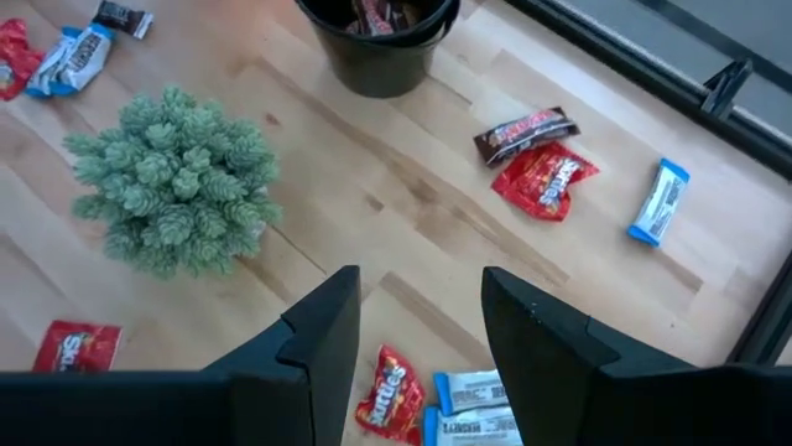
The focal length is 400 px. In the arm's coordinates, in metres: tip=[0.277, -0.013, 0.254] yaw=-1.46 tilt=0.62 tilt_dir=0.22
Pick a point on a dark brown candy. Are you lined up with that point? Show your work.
Dark brown candy: at (546, 125)
Going straight down, the gripper lands at: (429, 313)
Error right in the picture: about 0.116 m
Error up in the picture: about 0.175 m
Picture right, in the arm's axes = (cos(yaw), sin(yaw)) = (cos(-1.46), sin(-1.46)) = (0.111, -0.994)
Picture up, in the arm's axes = (-sin(yaw), cos(yaw)) = (0.994, 0.111)
Move = error right * picture right + error up * picture up = 0.116 * (0.111, -0.994) + 0.175 * (0.994, 0.111) = (0.187, -0.096) m
New position = tip + move = (0.277, -0.013) + (0.187, -0.096) = (0.464, -0.109) m
Length of the move = sqrt(0.187^2 + (-0.096)^2) = 0.210 m
Lined up (within 0.02 m)? 0.210 >= 0.02, so no
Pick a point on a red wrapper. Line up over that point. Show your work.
Red wrapper: at (548, 167)
Going straight down, the gripper lands at: (429, 313)
Error right in the picture: about 0.118 m
Error up in the picture: about 0.136 m
Picture right, in the arm's axes = (cos(yaw), sin(yaw)) = (cos(-1.46), sin(-1.46)) = (0.111, -0.994)
Picture up, in the arm's axes = (-sin(yaw), cos(yaw)) = (0.994, 0.111)
Move = error right * picture right + error up * picture up = 0.118 * (0.111, -0.994) + 0.136 * (0.994, 0.111) = (0.148, -0.102) m
New position = tip + move = (0.277, -0.013) + (0.148, -0.102) = (0.425, -0.115) m
Length of the move = sqrt(0.148^2 + (-0.102)^2) = 0.180 m
Lined up already (within 0.02 m)? 0.180 >= 0.02, so no
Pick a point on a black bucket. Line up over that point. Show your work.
Black bucket: at (378, 62)
Going straight down, the gripper lands at: (429, 313)
Error right in the picture: about -0.039 m
Error up in the picture: about 0.208 m
Picture right, in the arm's axes = (cos(yaw), sin(yaw)) = (cos(-1.46), sin(-1.46)) = (0.111, -0.994)
Picture up, in the arm's axes = (-sin(yaw), cos(yaw)) = (0.994, 0.111)
Move = error right * picture right + error up * picture up = -0.039 * (0.111, -0.994) + 0.208 * (0.994, 0.111) = (0.202, 0.062) m
New position = tip + move = (0.277, -0.013) + (0.202, 0.062) = (0.479, 0.049) m
Length of the move = sqrt(0.202^2 + 0.062^2) = 0.211 m
Lined up already (within 0.02 m)? 0.211 >= 0.02, so no
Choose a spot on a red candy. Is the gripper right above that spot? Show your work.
Red candy: at (81, 345)
Going straight down, the gripper lands at: (429, 313)
Error right in the picture: about -0.314 m
Error up in the picture: about -0.029 m
Picture right, in the arm's axes = (cos(yaw), sin(yaw)) = (cos(-1.46), sin(-1.46)) = (0.111, -0.994)
Picture up, in the arm's axes = (-sin(yaw), cos(yaw)) = (0.994, 0.111)
Move = error right * picture right + error up * picture up = -0.314 * (0.111, -0.994) + (-0.029) * (0.994, 0.111) = (-0.064, 0.309) m
New position = tip + move = (0.277, -0.013) + (-0.064, 0.309) = (0.213, 0.296) m
Length of the move = sqrt((-0.064)^2 + 0.309^2) = 0.316 m
Lined up (within 0.02 m)? 0.316 >= 0.02, so no
